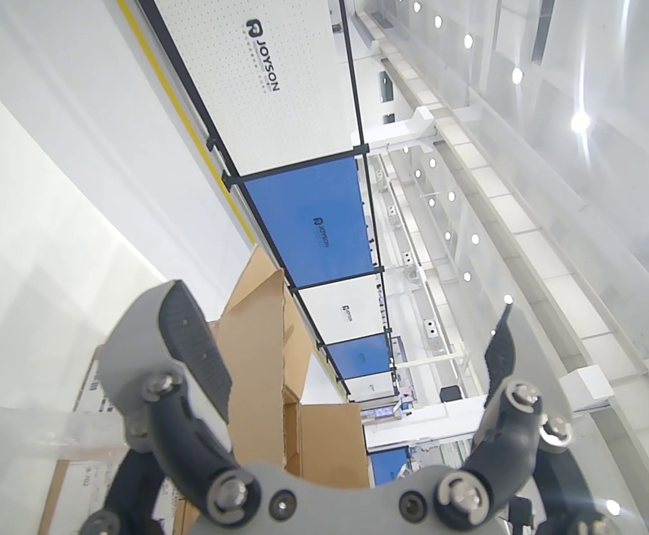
> I want to know how far the spot at (528, 46) is from the camera.
The spot at (528, 46) appears at a camera distance of 4.72m.
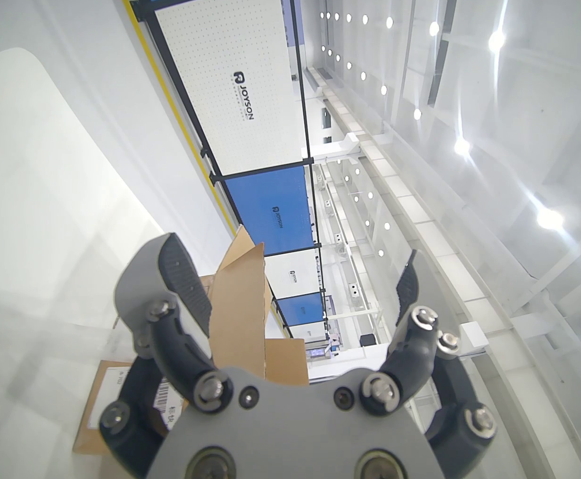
> I want to know how far the spot at (375, 160) is from the camera.
The spot at (375, 160) appears at a camera distance of 6.79m.
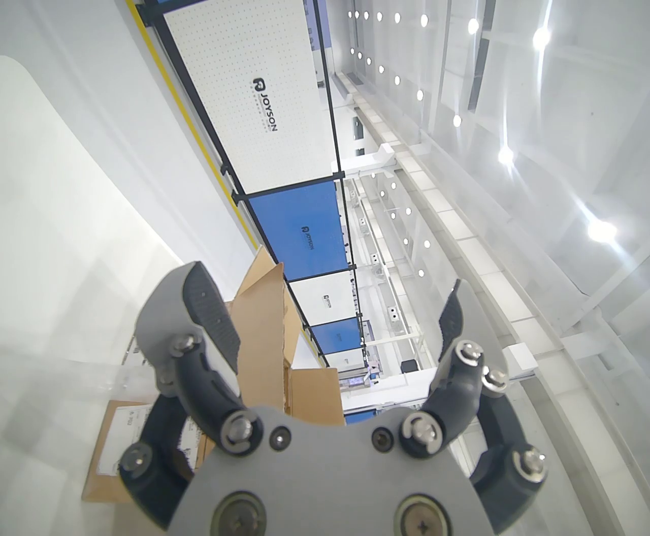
> I want to know how far the spot at (508, 205) is from the camera.
The spot at (508, 205) appears at a camera distance of 4.71m.
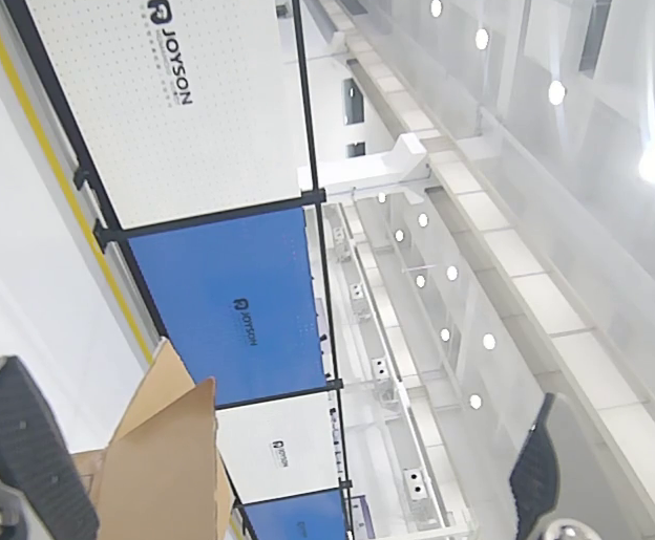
> I want to know how far the spot at (560, 192) is from the camera.
The spot at (560, 192) appears at a camera distance of 6.24m.
